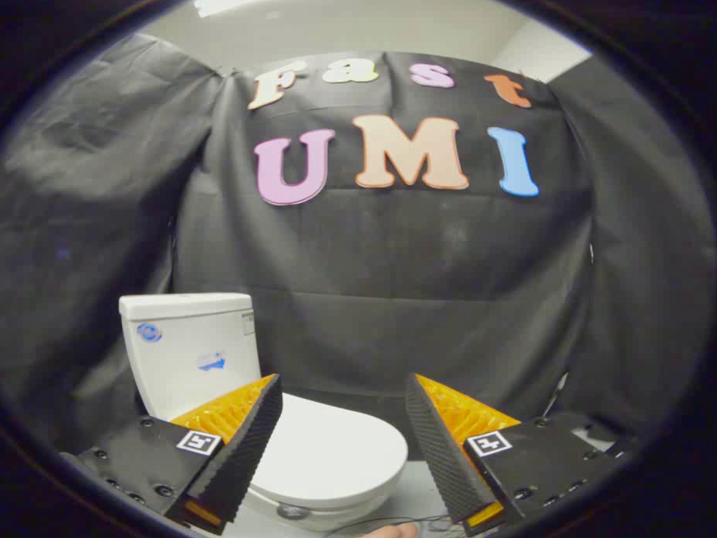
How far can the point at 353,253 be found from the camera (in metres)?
0.78

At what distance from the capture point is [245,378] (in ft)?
1.74

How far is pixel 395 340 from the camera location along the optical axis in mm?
757

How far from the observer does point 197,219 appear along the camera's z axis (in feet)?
2.66

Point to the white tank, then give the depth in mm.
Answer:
[191, 345], 422 mm

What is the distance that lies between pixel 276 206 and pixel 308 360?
605 millimetres

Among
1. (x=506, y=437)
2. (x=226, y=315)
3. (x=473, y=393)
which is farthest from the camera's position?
(x=473, y=393)

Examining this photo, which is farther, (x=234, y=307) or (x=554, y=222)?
(x=554, y=222)

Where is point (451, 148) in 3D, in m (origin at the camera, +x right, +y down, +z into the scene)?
(0.317, -0.471, 0.736)

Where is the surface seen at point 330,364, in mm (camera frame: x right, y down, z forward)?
(-90, 353, 769)

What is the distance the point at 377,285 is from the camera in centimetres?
77.3

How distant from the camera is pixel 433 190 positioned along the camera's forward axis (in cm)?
75.7

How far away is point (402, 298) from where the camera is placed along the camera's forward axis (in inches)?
30.13

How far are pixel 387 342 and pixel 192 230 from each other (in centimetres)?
83.6

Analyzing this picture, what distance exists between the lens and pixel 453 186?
2.412 feet

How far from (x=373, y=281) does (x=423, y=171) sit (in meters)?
0.44

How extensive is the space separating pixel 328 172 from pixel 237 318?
1.931 ft

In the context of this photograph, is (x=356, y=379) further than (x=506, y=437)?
Yes

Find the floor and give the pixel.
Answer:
(420, 497)
